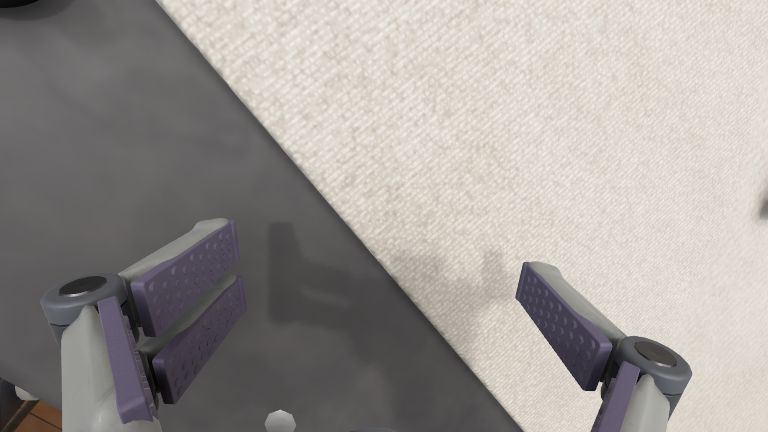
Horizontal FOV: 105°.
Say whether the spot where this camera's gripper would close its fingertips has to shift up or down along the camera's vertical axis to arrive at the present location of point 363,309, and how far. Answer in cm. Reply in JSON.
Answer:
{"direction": "down", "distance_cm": 3.8}

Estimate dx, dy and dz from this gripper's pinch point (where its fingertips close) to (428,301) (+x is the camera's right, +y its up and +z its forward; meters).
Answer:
(0.032, -0.033, 0.072)

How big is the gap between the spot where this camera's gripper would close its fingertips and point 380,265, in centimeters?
6.8

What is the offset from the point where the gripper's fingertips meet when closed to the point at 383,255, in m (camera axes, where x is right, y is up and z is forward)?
(0.001, 0.000, 0.056)

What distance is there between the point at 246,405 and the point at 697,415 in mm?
470

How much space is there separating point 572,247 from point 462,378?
0.440ft

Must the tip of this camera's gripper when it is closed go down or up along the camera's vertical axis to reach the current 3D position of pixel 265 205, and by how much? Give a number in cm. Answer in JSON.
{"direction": "up", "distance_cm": 3.1}

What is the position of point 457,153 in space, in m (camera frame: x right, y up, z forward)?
(0.046, 0.039, 0.186)

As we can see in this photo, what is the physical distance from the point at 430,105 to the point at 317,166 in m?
0.075

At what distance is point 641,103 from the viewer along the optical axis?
0.714ft

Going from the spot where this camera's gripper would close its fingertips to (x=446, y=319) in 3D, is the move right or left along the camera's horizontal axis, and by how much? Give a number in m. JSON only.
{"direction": "right", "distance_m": 0.045}

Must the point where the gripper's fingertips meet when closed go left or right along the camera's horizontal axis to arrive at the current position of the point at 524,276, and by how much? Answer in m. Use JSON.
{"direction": "right", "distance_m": 0.061}

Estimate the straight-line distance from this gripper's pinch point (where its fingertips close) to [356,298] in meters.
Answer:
0.076

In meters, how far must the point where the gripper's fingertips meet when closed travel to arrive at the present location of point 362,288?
0.072

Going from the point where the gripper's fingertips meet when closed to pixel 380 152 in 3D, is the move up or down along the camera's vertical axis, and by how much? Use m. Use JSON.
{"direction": "up", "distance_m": 0.061}

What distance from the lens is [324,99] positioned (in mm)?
158

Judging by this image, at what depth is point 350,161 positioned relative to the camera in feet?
0.553

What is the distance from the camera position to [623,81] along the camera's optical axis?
0.209 meters

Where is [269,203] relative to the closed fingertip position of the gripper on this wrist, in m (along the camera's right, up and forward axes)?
(-0.064, 0.032, 0.040)

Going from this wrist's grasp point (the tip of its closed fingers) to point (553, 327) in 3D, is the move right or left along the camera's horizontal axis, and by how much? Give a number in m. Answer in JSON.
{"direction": "right", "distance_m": 0.060}
